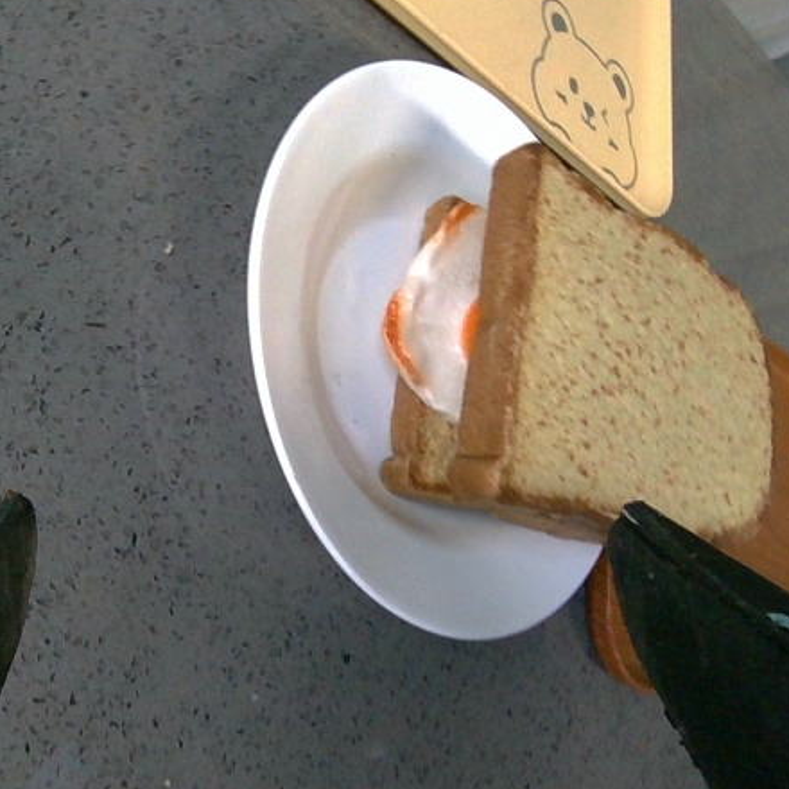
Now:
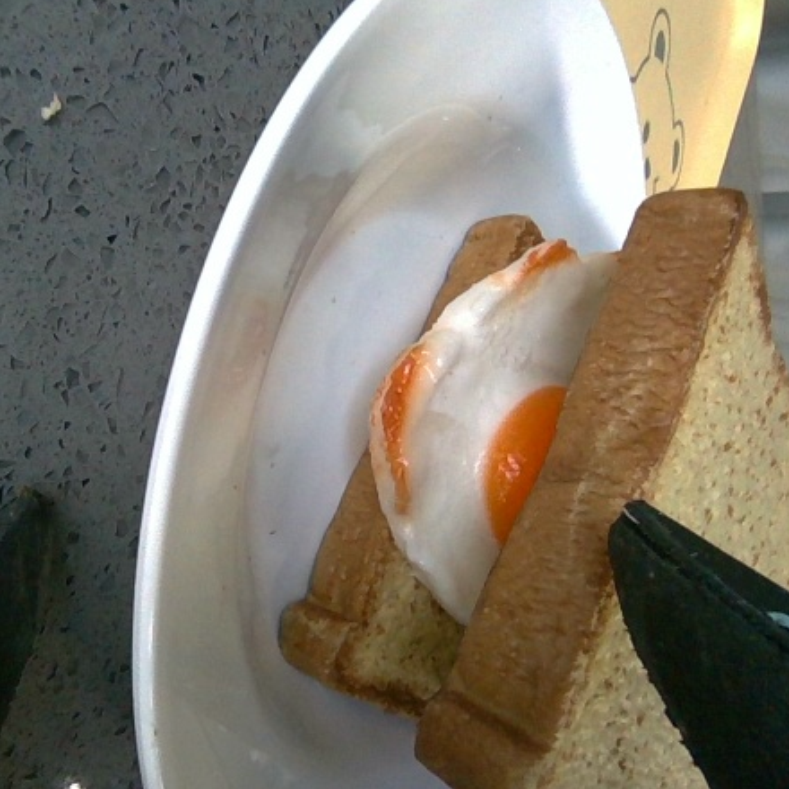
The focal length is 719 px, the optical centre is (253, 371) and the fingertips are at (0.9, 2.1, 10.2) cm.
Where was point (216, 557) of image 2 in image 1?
[322, 442]
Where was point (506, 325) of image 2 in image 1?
[449, 262]
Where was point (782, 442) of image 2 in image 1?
[670, 265]
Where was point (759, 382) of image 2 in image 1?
[618, 237]
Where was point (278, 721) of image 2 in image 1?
[390, 518]
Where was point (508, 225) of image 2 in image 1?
[441, 204]
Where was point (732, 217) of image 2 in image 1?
[531, 158]
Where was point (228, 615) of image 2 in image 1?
[344, 475]
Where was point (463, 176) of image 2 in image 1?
[400, 189]
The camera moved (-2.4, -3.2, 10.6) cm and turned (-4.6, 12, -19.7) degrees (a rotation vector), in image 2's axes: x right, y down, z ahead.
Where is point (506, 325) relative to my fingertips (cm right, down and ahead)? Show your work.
In image 1: (449, 262)
Lens distortion: small
With the camera's turn undone = (449, 262) rotated by (4.6, -12, 19.7) degrees = (332, 254)
Disparity in x = 332 − 506 = -174 px
Pixels from centre = 332 − 253 = 79 px
Depth = (focal length × move right − pixels from centre × move ahead) / disparity = (719 × (-2.4) − 79 × 10.6) / (-174) = (-1725.6 − 837.4) / (-174) = -2563 / (-174) = 14.7 cm
Right of the camera = (x − centre x) × depth / focal length = (506 − 253) × 14.7 / 719 = 5.2 cm
Down from the camera = (y − centre y) × depth / focal length = (325 − 371) × 14.7 / 719 = -0.9 cm
From the fingertips = (right, down, depth) − fingertips = (5.2, -0.9, 14.7) − (0.9, 2.1, 10.2) = (4.3, -3.0, 4.5) cm
Would the fingertips close on that exact spot? no
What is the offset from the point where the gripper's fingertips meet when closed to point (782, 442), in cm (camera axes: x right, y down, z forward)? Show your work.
In image 1: (670, 265)
Lens distortion: small
With the camera's turn undone = (670, 265) rotated by (4.6, -12, 19.7) degrees = (512, 330)
Disparity in x = 512 − 782 = -270 px
Pixels from centre = 512 − 253 = 259 px
Depth = (focal length × move right − pixels from centre × move ahead) / disparity = (719 × (-2.4) − 259 × 10.6) / (-270) = (-1725.6 − 2745.4) / (-270) = -4471 / (-270) = 16.6 cm
Right of the camera ≈ 12.4 cm
Down from the camera ≈ 1.7 cm
From the fingertips = (right, down, depth) − fingertips = (12.4, 1.7, 16.6) − (0.9, 2.1, 10.2) = (11.5, -0.4, 6.4) cm
Would the fingertips close on that exact spot? no
